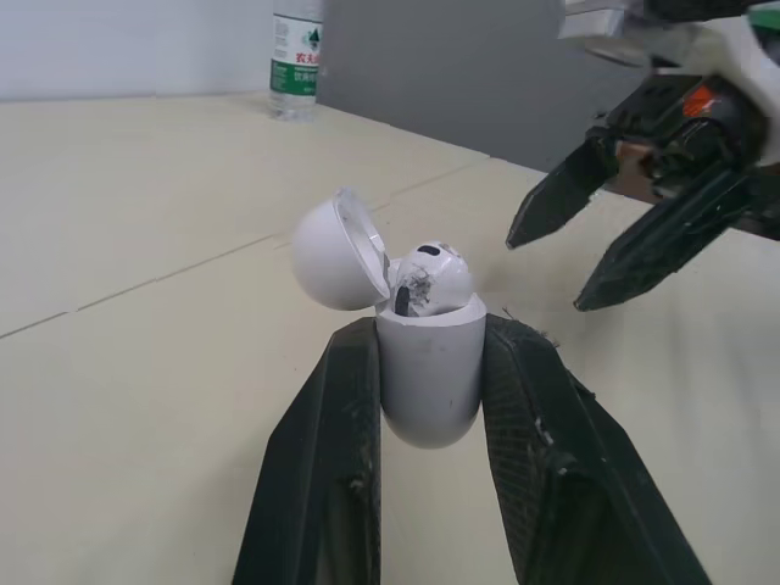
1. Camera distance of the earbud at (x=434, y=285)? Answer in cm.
Roughly 8.1cm from the viewpoint.
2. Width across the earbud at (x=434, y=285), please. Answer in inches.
About 0.5in.
